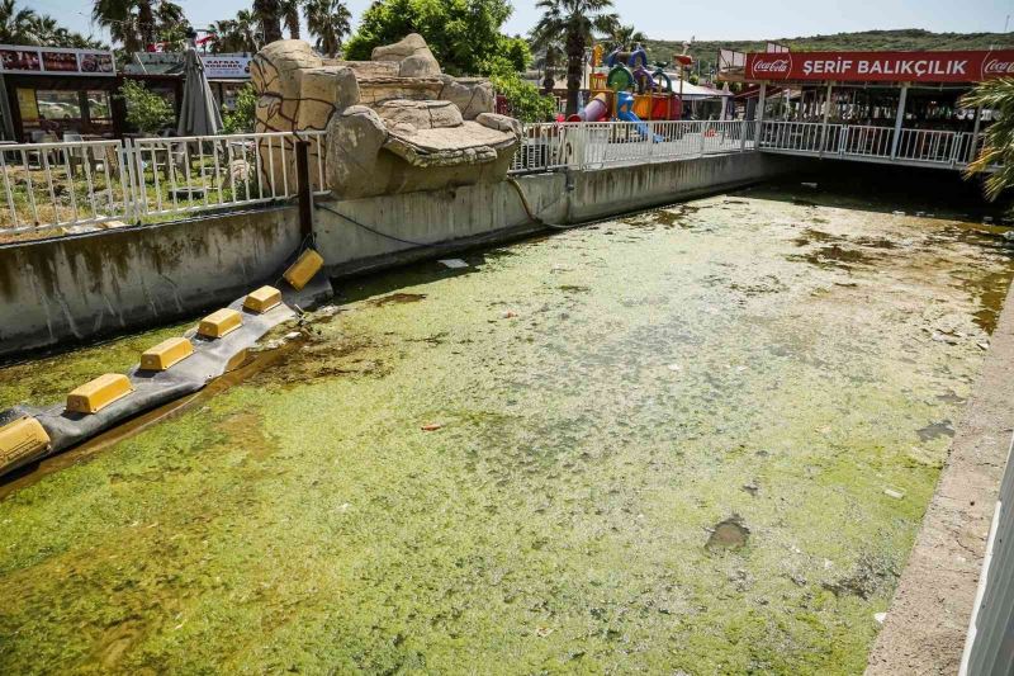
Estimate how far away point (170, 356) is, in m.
4.820
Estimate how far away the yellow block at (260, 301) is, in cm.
607.0
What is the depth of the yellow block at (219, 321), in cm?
545.3
